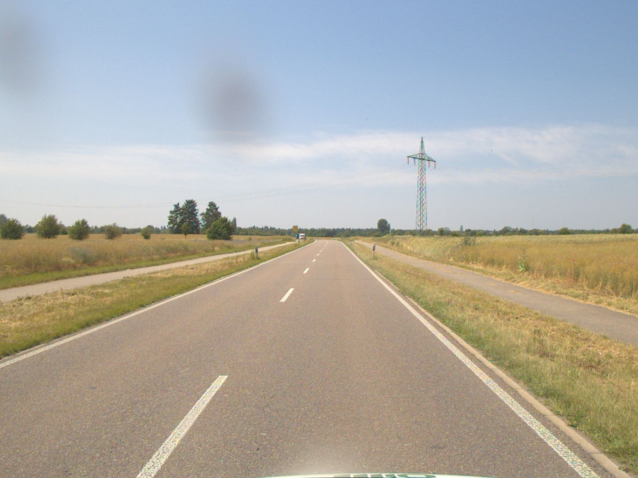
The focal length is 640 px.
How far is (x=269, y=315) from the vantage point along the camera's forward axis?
12368 millimetres

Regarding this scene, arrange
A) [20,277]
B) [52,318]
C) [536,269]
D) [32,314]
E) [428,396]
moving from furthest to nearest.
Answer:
[536,269], [20,277], [32,314], [52,318], [428,396]

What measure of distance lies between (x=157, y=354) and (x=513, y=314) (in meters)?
8.34

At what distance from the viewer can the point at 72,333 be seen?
34.8 feet

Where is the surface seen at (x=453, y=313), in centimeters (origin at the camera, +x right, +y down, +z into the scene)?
(254, 134, 1206)

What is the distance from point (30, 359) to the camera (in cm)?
809

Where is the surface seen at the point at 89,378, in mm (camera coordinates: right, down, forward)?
(-2447, 1423, 7008)

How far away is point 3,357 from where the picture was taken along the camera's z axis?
8437 millimetres

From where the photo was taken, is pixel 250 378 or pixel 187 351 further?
pixel 187 351

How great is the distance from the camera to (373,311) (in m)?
13.1

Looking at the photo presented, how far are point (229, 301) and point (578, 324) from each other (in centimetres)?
761

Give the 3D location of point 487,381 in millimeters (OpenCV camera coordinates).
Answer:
(1799, 1446, 6805)

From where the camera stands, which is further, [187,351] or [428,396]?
[187,351]

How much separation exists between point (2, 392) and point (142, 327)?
175 inches

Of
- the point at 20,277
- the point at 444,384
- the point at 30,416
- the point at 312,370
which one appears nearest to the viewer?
the point at 30,416

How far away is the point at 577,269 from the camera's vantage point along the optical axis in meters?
24.0

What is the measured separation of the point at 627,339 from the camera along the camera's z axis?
10.9 meters

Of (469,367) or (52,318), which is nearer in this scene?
(469,367)

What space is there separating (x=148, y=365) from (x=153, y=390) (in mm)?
1363

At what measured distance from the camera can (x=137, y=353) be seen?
27.9ft

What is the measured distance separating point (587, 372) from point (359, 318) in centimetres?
558

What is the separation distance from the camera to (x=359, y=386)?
259 inches

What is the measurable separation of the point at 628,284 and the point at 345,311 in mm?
11106
